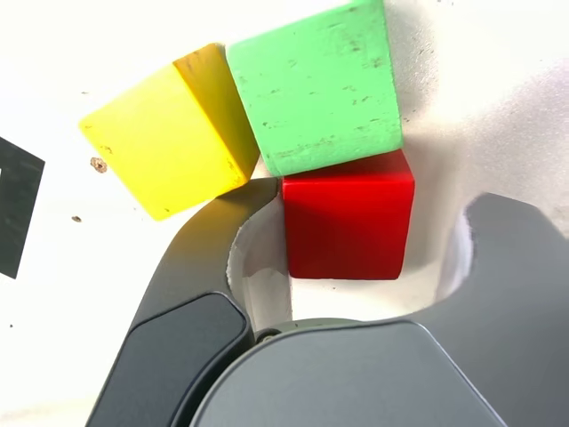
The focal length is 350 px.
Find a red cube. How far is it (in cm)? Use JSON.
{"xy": [348, 227], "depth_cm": 11.1}
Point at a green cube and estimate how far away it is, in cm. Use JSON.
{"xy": [316, 84], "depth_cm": 9.1}
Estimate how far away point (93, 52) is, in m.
0.131
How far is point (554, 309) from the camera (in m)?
0.061
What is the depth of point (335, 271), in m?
0.119
